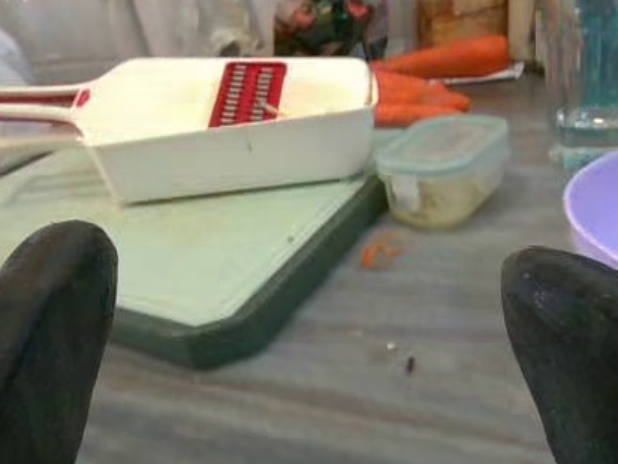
### How far do you reckon the surface at (329, 187) is from the surface at (391, 306)? Round it. Tell me briefly.
Around 12 cm.

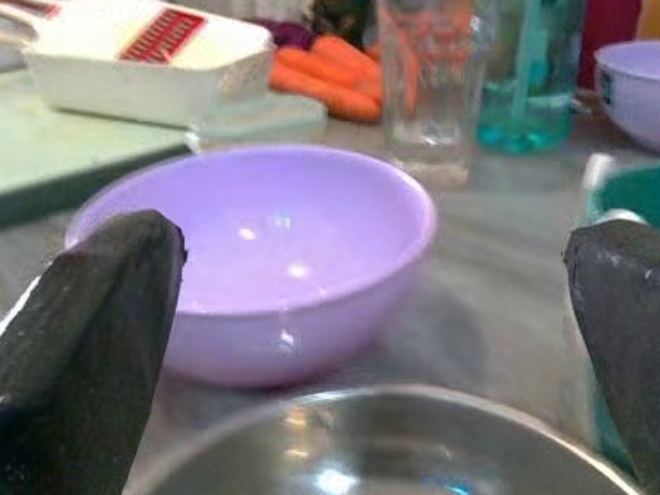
### How far do you reckon the surface at (510, 455) is from the surface at (464, 240)? Round it. Tell me briefly.
Around 18 cm.

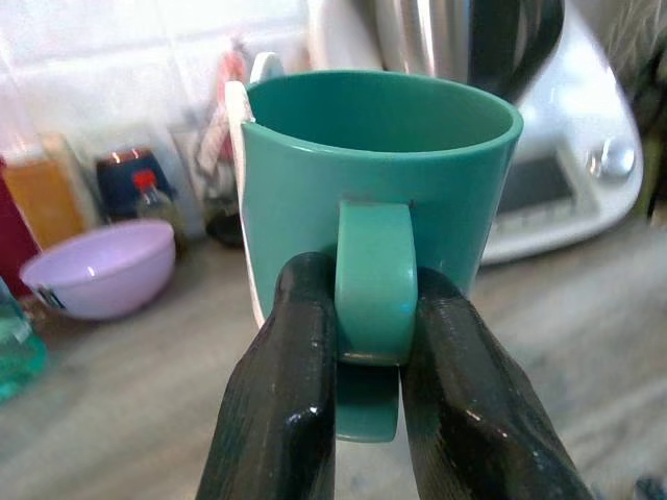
### How far do you reckon the surface at (582, 97) is from the surface at (346, 82)? Round it. Tell me briefly.
Around 37 cm.

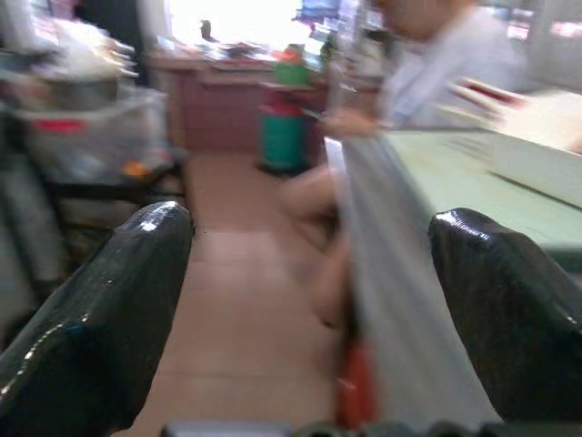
### How far do you reckon the surface at (95, 267) is from the surface at (169, 299)? Round it. Tell me briefly.
Around 2 cm.

